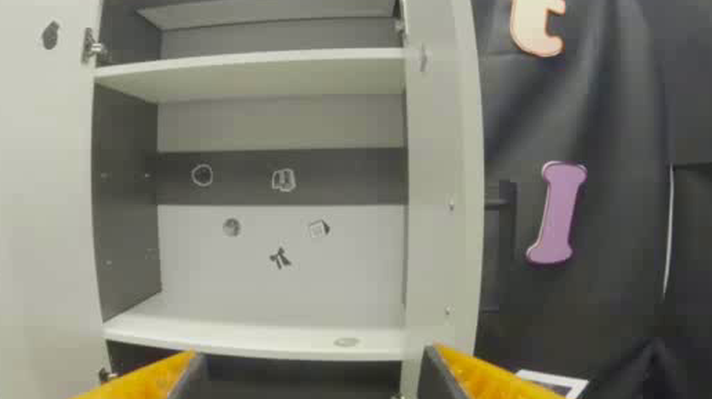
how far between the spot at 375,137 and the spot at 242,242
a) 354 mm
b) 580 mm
a

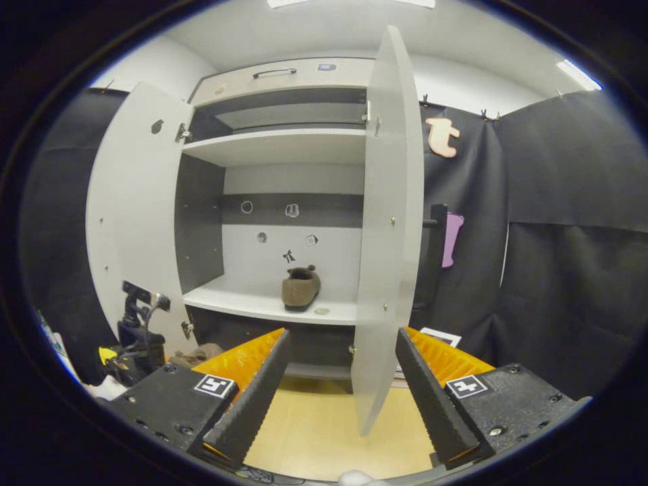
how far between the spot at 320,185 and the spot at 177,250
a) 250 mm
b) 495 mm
b

